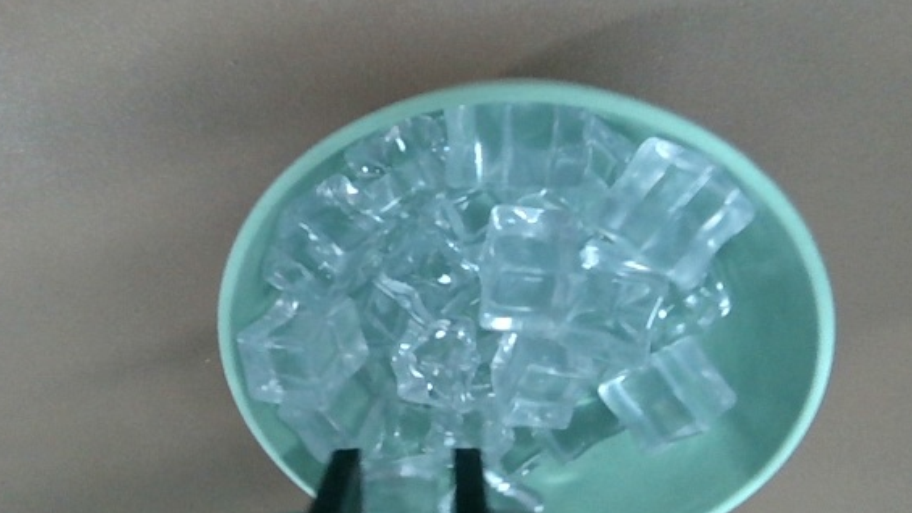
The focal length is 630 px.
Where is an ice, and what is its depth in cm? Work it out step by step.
Location: (667, 400)
Edges: (623, 424), (717, 370)
Apparent size = √((717 − 623)² + (424 − 370)²) = 108 px
True size ≈ 2.6 cm
Distance from the camera = focal length × true size / apparent size = 630 × 2.6 / 108 = 15.2 cm
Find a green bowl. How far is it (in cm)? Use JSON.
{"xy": [772, 347], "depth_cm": 14.0}
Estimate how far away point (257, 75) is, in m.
0.168
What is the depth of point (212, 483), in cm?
23.0
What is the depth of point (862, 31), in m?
0.153
